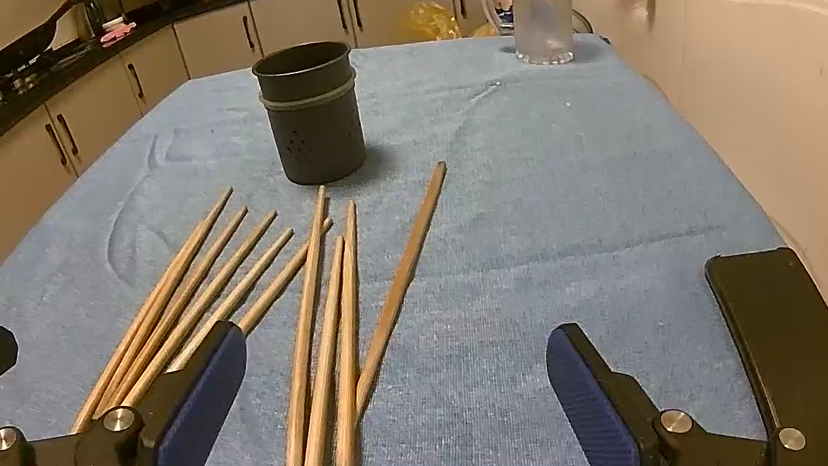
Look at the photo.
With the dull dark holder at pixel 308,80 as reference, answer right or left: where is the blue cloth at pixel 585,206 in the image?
right
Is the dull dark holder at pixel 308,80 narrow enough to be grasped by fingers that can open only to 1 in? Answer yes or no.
No
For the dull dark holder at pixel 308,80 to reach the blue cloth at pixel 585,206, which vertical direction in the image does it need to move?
down
